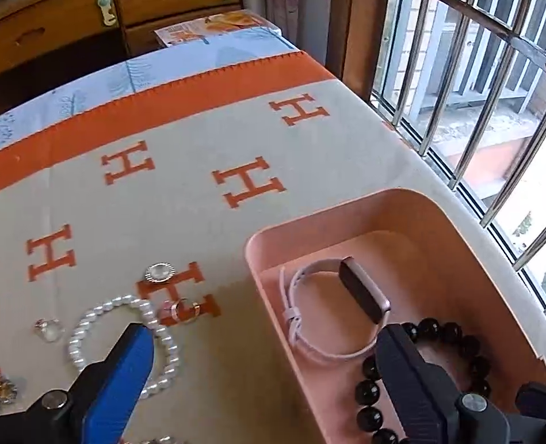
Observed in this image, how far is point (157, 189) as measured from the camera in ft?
0.928

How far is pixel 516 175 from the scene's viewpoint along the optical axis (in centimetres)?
53.3

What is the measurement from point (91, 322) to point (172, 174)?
0.141 metres

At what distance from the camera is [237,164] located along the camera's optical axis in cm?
29.8

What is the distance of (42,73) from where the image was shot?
0.807 m

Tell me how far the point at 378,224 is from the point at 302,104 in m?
0.170

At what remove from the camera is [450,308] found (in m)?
0.214

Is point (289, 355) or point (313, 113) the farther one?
point (313, 113)

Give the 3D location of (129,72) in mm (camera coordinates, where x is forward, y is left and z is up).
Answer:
(411, 187, 199)

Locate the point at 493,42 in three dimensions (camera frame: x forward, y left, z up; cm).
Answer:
(110.7, -90.4, 74.0)

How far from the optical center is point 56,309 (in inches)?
8.55

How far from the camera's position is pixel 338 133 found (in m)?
0.323

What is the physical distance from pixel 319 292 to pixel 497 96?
22.05 inches

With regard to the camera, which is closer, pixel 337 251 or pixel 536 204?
pixel 337 251

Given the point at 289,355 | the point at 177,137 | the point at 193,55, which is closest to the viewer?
the point at 289,355

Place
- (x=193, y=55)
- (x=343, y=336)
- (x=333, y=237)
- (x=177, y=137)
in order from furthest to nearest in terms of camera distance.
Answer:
(x=193, y=55) → (x=177, y=137) → (x=333, y=237) → (x=343, y=336)

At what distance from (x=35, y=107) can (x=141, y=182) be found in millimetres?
255

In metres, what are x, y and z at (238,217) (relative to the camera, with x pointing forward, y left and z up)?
(0.265, 0.026, 0.003)

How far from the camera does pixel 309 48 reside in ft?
3.143

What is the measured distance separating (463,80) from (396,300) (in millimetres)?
1384

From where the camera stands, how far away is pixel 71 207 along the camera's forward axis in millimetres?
273

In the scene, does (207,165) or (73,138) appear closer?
(207,165)

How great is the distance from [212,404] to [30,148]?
13.20 inches
